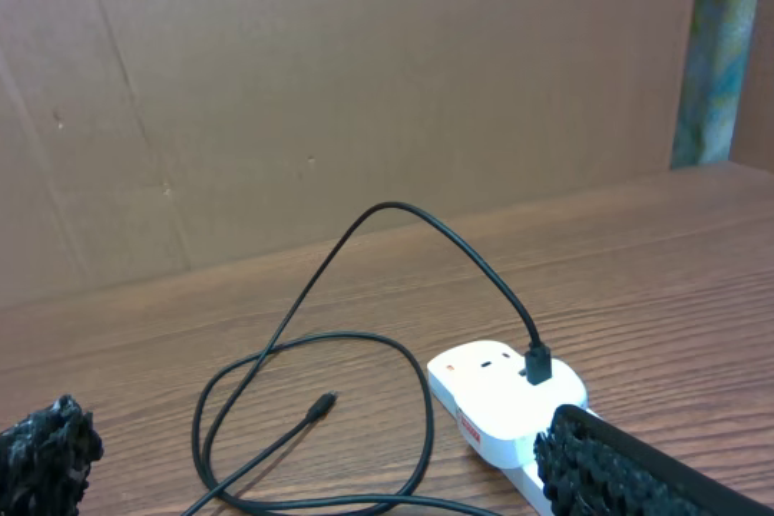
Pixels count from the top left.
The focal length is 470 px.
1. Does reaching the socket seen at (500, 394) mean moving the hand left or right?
Right, no doubt.
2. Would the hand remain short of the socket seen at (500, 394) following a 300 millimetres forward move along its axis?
No.
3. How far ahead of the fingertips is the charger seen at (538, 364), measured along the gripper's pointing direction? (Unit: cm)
13.5 centimetres forward.
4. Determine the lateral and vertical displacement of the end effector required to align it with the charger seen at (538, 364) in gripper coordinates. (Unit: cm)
It's 11.6 centimetres right and 8.8 centimetres down in the gripper's frame.
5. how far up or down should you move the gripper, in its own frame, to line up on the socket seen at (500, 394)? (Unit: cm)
The up/down move of the end effector in its own frame that lines it up with the socket seen at (500, 394) is 10.8 centimetres down.
